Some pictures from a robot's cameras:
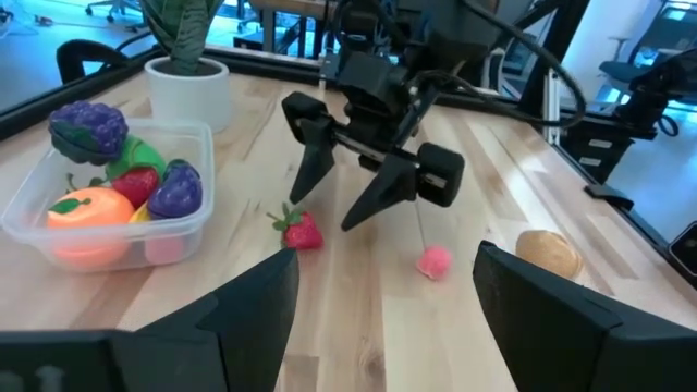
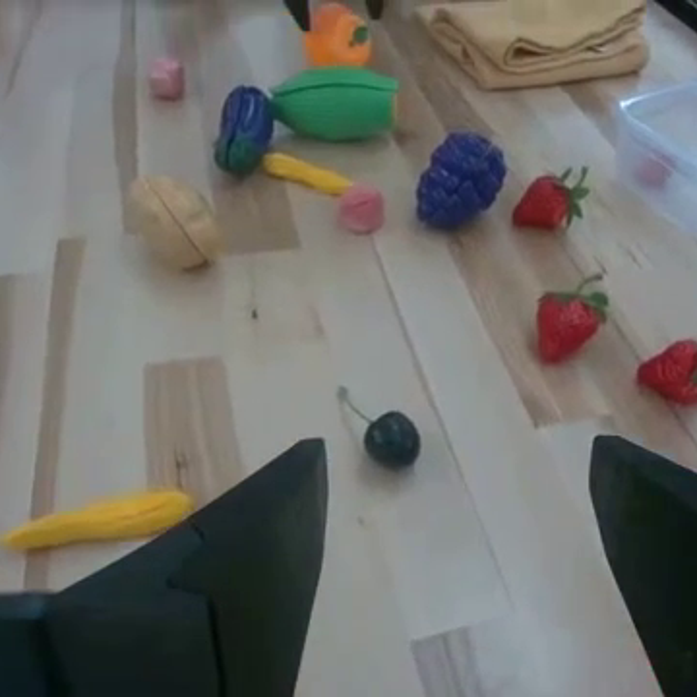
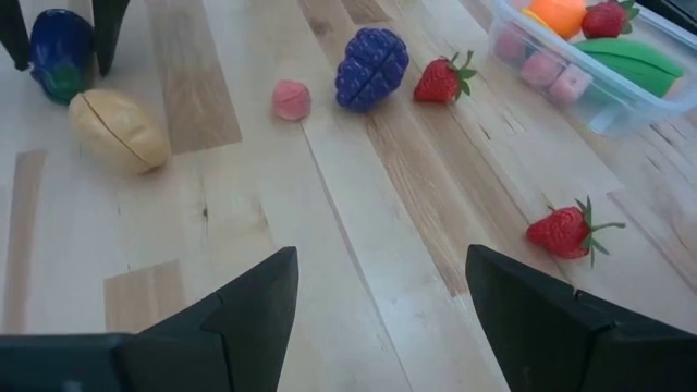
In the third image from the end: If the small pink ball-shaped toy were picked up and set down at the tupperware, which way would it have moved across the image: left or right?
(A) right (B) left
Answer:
(B) left
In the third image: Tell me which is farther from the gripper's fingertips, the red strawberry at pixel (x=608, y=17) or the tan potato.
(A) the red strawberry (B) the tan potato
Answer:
(A) the red strawberry
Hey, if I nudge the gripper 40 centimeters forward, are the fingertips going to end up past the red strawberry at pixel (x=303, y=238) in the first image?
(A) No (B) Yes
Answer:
(B) Yes
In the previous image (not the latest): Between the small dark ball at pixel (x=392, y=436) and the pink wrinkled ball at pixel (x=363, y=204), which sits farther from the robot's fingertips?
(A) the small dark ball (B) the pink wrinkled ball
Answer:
(B) the pink wrinkled ball
